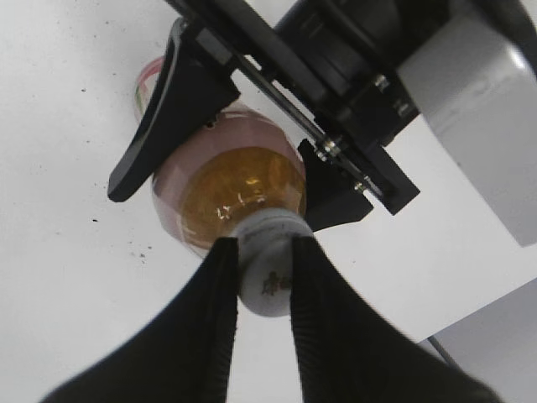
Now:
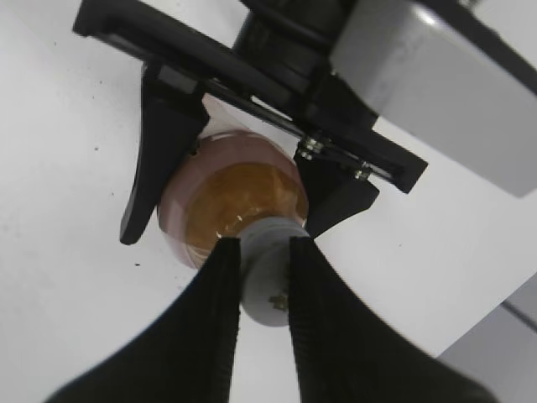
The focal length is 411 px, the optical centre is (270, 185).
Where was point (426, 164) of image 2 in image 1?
[418, 192]
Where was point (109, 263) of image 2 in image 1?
[65, 211]
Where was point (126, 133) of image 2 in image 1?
[119, 83]
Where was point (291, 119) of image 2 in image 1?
[314, 117]
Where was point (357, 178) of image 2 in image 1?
[355, 189]
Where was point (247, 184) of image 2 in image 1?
[258, 170]
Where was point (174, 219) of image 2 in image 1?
[174, 187]
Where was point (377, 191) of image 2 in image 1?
[371, 207]
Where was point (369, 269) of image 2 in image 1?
hidden
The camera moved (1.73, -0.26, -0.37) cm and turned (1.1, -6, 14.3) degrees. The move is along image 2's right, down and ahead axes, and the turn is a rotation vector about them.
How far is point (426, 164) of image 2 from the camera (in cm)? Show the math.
In image 1: (418, 192)
Lens distortion: small
Corrected for the turn = (418, 192) rotated by (-1.1, 6, -14.3) degrees = (466, 156)
Disparity in x = 466 − 426 = 40 px
Pixels from centre = 466 − 270 = 196 px
Depth = (focal length × move right − pixels from centre × move ahead) / disparity = (411 × 1.73 − 196 × (-0.37)) / 40 = (711.03 − (-72.52)) / 40 = 783.55 / 40 = 19.6 cm
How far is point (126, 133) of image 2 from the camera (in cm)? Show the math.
In image 1: (119, 83)
Lens distortion: small
Corrected for the turn = (119, 83) rotated by (-1.1, 6, -14.3) degrees = (148, 128)
Disparity in x = 148 − 126 = 22 px
Pixels from centre = 148 − 270 = -122 px
Depth = (focal length × move right − pixels from centre × move ahead) / disparity = (411 × 1.73 − (-122) × (-0.37)) / 22 = (711.03 − 45.14) / 22 = 665.89 / 22 = 30.3 cm
